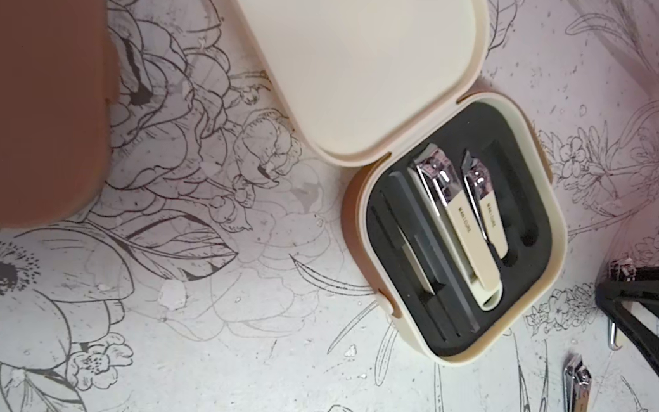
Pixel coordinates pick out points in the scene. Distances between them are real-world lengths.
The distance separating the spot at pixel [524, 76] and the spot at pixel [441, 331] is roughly 140 mm.
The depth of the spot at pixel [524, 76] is 245 mm.
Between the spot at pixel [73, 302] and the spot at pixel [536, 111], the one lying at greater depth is the spot at pixel [536, 111].
